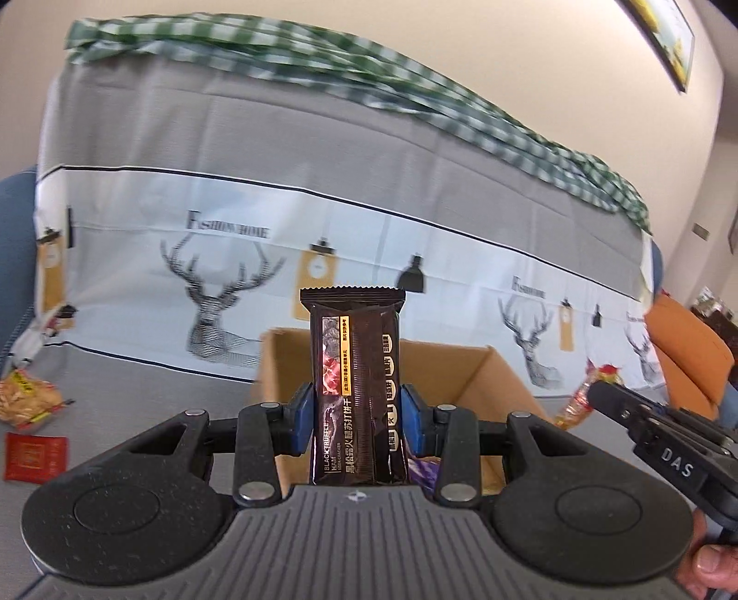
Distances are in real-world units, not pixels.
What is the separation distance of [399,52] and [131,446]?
2.612ft

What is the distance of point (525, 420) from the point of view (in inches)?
3.43

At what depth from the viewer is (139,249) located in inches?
16.97

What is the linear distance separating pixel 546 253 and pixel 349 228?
48.0 cm

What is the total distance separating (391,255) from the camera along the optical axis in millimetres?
586

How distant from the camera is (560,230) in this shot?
0.720 metres

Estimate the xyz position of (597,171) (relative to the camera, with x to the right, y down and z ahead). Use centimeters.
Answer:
(68.8, -40.0, 76.2)

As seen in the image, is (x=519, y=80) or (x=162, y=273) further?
(x=519, y=80)

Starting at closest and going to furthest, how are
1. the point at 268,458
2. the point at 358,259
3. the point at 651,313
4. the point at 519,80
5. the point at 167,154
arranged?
the point at 268,458 < the point at 167,154 < the point at 358,259 < the point at 519,80 < the point at 651,313

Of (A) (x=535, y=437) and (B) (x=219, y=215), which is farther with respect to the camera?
(B) (x=219, y=215)

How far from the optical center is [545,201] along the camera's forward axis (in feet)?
2.249

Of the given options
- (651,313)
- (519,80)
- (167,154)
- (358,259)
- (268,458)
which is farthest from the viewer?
(651,313)

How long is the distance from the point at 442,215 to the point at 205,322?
44.2cm

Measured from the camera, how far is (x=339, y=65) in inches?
17.17

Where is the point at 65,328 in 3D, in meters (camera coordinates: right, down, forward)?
(-0.409, 0.027, 0.344)

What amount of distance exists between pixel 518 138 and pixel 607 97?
1.992 feet

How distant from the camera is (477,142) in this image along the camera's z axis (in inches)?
22.53

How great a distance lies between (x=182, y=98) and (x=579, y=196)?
2.929ft

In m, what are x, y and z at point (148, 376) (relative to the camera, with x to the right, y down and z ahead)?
(-0.255, 0.081, 0.351)

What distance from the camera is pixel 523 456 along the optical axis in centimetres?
7.1

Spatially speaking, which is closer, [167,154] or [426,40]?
[167,154]

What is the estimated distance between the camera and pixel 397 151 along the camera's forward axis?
535 mm

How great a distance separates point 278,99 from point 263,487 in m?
0.533
